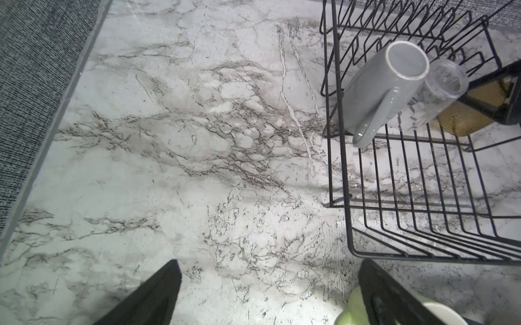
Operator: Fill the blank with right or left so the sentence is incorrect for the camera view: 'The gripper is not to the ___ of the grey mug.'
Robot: left
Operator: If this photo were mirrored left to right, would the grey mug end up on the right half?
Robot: no
